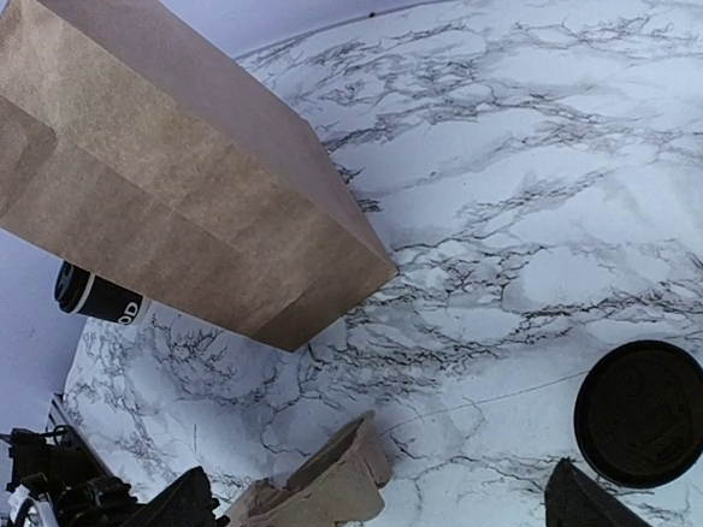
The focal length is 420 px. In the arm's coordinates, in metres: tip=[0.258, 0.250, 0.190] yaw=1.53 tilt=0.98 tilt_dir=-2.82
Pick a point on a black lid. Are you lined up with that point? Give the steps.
Black lid: pixel (645, 400)
Spot straight below the gripper: (508, 470)
Gap right in the image ≈ 0.088 m
Gap up in the image ≈ 0.030 m
Image right, in the arm's axes = (cos(yaw), sin(yaw)) = (cos(1.53), sin(1.53)) = (0.041, 0.999)
Image up, in the arm's axes = (-sin(yaw), cos(yaw)) = (-0.999, 0.041)
Move = gap right × image right + gap up × image up = 0.088 × (0.041, 0.999) + 0.030 × (-0.999, 0.041) = (-0.026, 0.089) m
Goal = tip + move = (0.258, 0.250) + (-0.026, 0.089) = (0.232, 0.339) m
Length of the move = √((-0.026)² + 0.089²) = 0.093 m
Lined up (within 0.02 m)? 0.093 ≥ 0.02, so no
